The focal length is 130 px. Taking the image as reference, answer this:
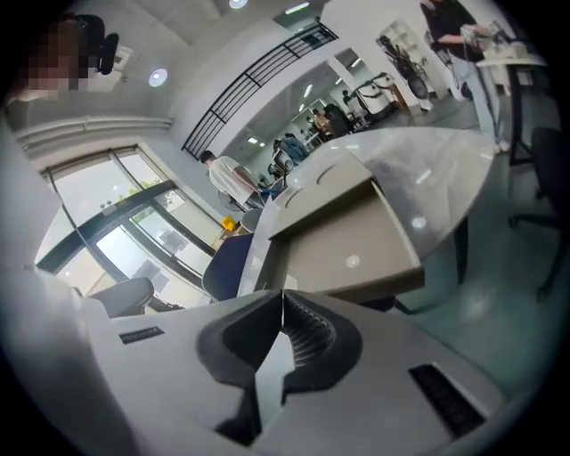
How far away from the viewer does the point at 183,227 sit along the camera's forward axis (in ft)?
8.438

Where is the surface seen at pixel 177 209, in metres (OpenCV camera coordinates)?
(-2.676, -0.368, 2.775)

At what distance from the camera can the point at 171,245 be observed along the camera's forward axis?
2.149 m

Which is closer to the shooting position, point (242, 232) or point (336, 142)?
point (336, 142)

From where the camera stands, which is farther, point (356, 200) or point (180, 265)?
point (180, 265)

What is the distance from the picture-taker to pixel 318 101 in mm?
5558

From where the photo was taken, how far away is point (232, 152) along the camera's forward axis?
451.0 cm

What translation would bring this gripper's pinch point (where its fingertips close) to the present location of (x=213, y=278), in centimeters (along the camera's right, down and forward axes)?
(-25.5, 13.9, 32.3)

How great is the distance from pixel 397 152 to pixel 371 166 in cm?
7.1

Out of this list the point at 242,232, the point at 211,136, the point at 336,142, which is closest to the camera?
the point at 336,142

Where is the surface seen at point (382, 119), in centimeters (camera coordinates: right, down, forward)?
(251.4, -275.5, 254.2)

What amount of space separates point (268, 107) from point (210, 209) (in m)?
3.578

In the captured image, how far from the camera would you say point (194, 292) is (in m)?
2.023

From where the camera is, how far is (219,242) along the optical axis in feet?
9.188

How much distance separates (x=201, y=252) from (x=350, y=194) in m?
3.208

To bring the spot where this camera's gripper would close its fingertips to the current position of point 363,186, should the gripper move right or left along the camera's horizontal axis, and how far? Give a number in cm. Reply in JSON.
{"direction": "right", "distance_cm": 13.0}

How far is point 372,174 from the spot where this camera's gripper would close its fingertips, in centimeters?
20.2

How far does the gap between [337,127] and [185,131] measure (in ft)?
15.572

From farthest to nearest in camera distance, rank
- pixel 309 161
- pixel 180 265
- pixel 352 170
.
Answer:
pixel 180 265 → pixel 309 161 → pixel 352 170

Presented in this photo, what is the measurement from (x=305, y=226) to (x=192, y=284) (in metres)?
2.743

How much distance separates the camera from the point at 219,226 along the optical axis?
359.4 cm

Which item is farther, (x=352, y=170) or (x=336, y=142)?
(x=336, y=142)

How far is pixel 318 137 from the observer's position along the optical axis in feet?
10.216

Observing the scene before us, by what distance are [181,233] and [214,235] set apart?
874 mm

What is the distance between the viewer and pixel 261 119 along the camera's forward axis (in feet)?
12.765

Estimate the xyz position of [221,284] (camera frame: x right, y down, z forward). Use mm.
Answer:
(-225, 207, 416)

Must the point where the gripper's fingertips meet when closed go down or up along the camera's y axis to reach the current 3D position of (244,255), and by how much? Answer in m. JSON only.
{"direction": "down", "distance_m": 0.075}
